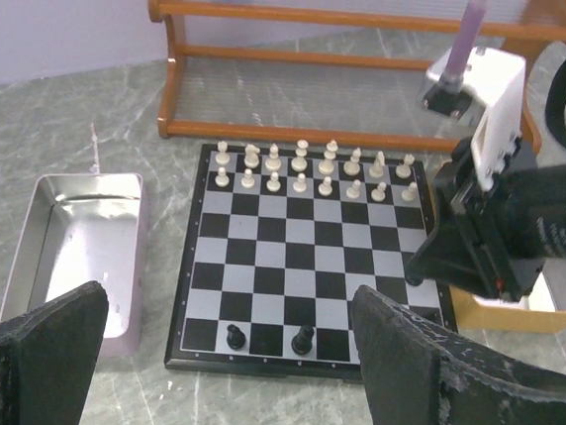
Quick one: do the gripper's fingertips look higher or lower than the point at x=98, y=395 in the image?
The gripper's fingertips are higher in the image.

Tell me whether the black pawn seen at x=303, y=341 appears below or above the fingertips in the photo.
The black pawn seen at x=303, y=341 appears below the fingertips in the photo.

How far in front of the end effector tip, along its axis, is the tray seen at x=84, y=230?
I'd say 23 cm.

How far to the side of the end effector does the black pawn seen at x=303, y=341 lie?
That's 6 cm to the right.

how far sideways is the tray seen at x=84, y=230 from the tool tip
Something like 18 cm to the left.

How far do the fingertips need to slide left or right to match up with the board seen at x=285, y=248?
That's 5 cm to the right.

